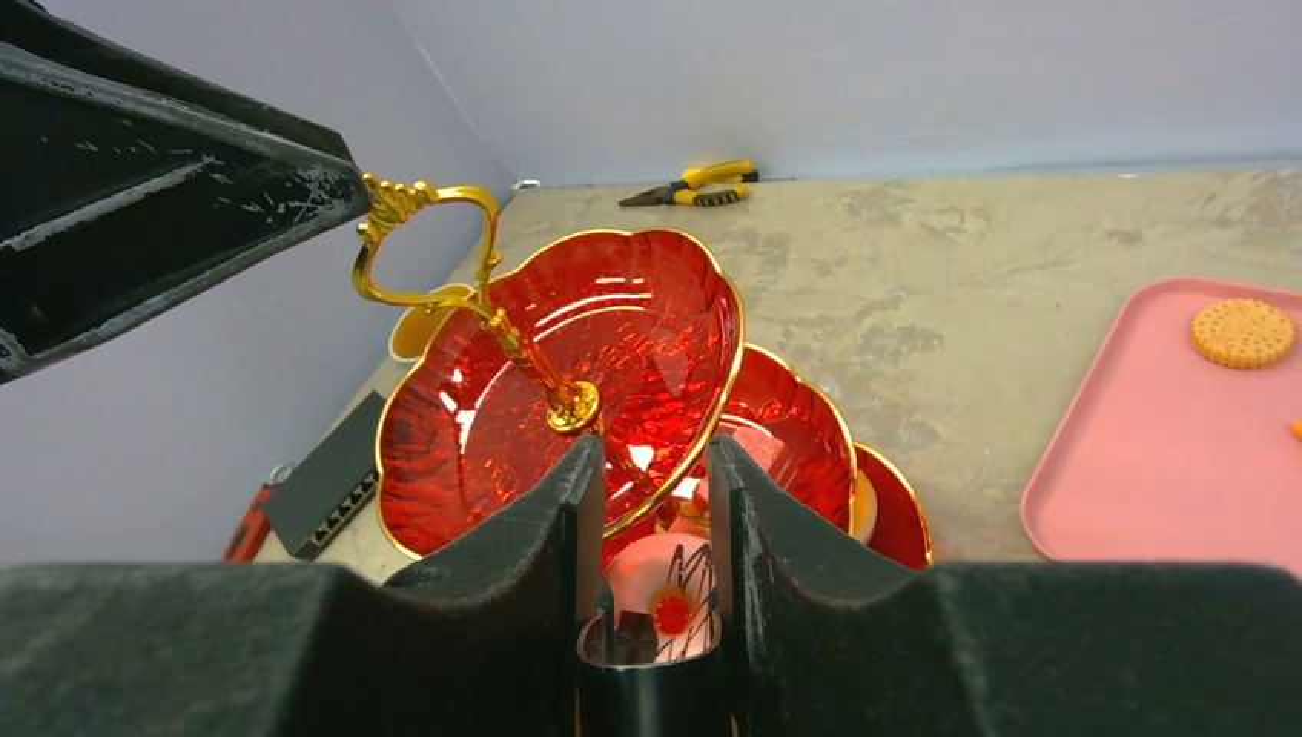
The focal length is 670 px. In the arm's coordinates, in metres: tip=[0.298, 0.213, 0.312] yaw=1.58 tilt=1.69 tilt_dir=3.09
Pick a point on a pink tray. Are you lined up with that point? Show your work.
Pink tray: pixel (1169, 475)
Where the gripper would land if lowered straight down: below the image
Offset right in the image ~ 0.184 m
Offset up in the image ~ 0.128 m
Image right, in the arm's axes = (cos(yaw), sin(yaw)) = (cos(1.58), sin(1.58)) = (-0.009, 1.000)
Image up, in the arm's axes = (-sin(yaw), cos(yaw)) = (-1.000, -0.009)
Move = offset right * image right + offset up * image up = 0.184 * (-0.009, 1.000) + 0.128 * (-1.000, -0.009) = (-0.130, 0.183) m
New position = tip + move = (0.298, 0.213) + (-0.130, 0.183) = (0.168, 0.396) m
Distance to move = sqrt((-0.130)**2 + 0.183**2) = 0.224 m
Lined up (within 0.02 m)? 0.224 >= 0.02, so no
